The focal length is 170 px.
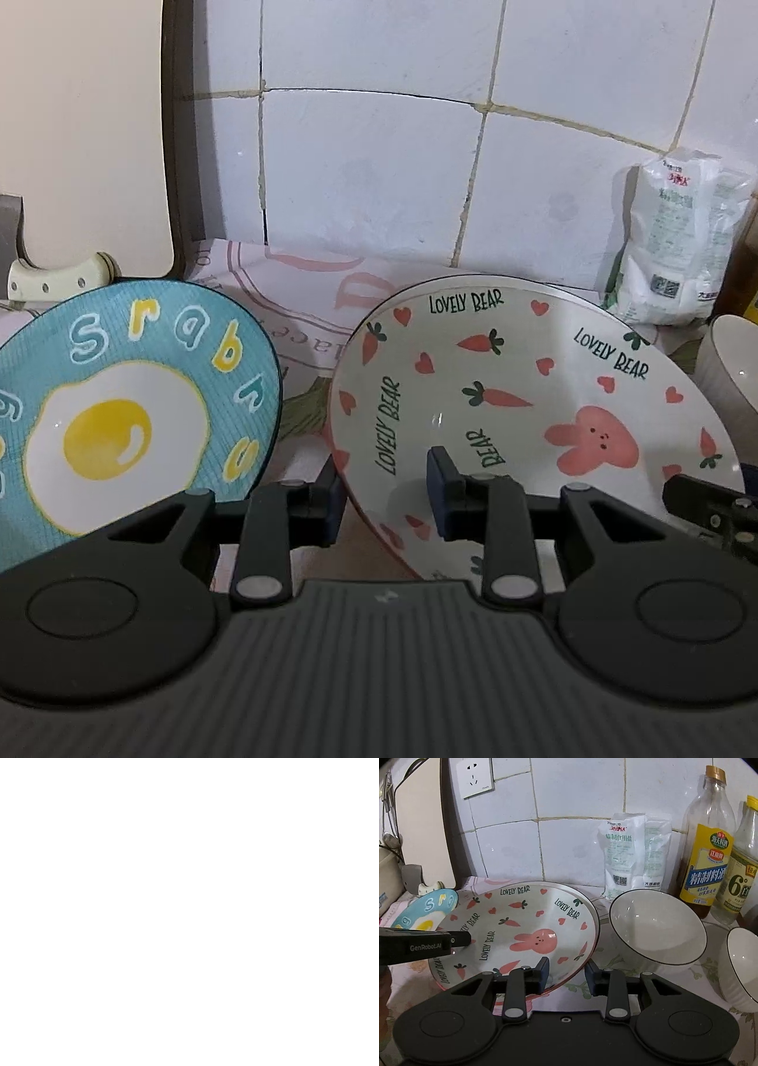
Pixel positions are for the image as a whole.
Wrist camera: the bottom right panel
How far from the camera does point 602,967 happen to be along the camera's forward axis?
0.20m

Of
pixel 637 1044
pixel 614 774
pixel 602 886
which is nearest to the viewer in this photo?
pixel 637 1044

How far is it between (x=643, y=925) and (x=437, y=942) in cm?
23.5

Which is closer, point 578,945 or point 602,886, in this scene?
point 578,945

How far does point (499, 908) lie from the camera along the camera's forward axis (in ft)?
0.78

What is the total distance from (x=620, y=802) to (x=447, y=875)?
39.7 cm

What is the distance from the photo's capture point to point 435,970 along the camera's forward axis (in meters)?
0.13

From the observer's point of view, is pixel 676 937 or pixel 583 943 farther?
pixel 676 937

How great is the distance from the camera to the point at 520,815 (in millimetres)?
277

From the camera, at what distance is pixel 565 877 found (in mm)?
348

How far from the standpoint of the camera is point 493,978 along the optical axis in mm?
86

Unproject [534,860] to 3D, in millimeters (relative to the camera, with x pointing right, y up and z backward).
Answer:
(-63, 126, -340)

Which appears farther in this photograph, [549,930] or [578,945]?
[549,930]

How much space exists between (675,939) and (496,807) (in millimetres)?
379

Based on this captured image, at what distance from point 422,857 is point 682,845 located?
59.3 cm

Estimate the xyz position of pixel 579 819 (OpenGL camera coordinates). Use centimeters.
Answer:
(2.5, 17.5, -26.2)

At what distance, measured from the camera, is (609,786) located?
208 mm

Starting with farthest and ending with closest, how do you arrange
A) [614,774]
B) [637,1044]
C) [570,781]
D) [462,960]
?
1. [570,781]
2. [614,774]
3. [462,960]
4. [637,1044]

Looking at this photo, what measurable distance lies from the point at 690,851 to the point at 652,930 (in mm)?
139

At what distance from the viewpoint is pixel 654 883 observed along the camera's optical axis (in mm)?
255

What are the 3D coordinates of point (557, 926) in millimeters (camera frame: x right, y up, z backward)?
(-10, -4, -213)

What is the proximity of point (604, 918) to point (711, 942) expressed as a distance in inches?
7.43

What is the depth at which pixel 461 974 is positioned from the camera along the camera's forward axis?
0.486ft
